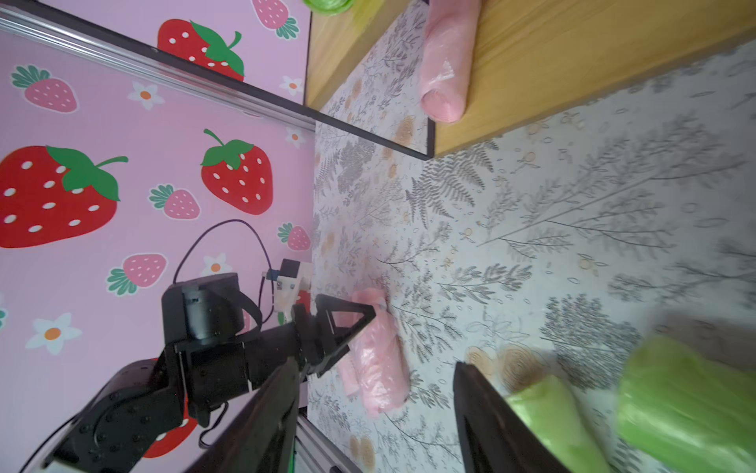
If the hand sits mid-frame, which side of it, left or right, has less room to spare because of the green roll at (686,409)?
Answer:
right
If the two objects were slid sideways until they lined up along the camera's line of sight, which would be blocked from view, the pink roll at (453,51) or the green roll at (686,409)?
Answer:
the pink roll
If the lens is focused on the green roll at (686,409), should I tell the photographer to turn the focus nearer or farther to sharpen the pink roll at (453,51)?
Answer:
farther
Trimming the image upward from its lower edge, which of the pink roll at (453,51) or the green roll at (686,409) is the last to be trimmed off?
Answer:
the pink roll
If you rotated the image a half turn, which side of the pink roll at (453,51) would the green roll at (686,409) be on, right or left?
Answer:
left
